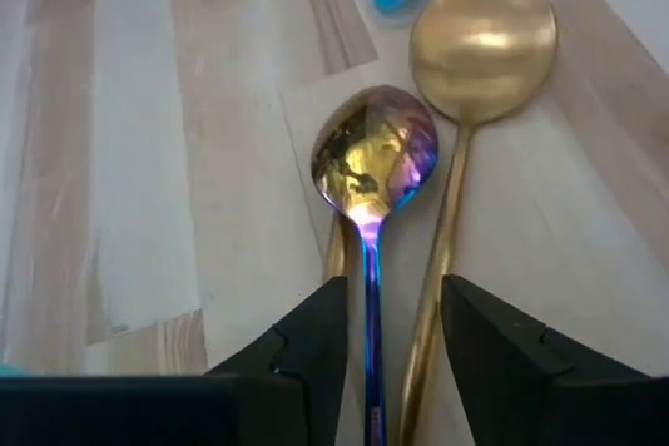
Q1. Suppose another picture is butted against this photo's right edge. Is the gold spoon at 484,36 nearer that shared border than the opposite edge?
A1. yes

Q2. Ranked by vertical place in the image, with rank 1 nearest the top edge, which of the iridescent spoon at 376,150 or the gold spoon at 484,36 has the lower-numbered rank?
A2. the gold spoon

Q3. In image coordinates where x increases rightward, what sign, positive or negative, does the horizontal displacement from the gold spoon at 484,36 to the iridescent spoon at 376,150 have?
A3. negative

